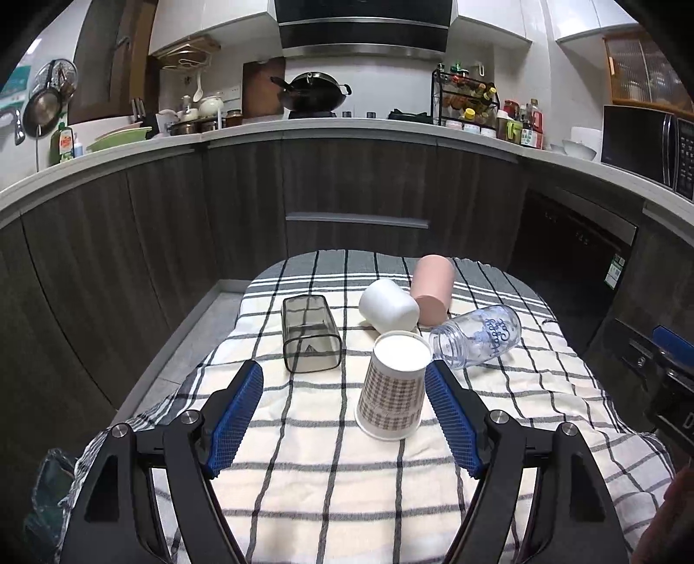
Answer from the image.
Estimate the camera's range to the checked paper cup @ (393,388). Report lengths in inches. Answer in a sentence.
Relative to the camera, the checked paper cup @ (393,388) sits at a depth of 8.1 inches.

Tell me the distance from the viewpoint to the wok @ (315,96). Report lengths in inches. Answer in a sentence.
Measured from the camera, the wok @ (315,96) is 37.3 inches away.

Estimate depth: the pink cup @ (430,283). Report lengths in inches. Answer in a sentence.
The pink cup @ (430,283) is at a depth of 15.1 inches.

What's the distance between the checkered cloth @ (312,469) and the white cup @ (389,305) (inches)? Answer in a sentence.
In the real scene, the checkered cloth @ (312,469) and the white cup @ (389,305) are separated by 8.5 inches, point to point.

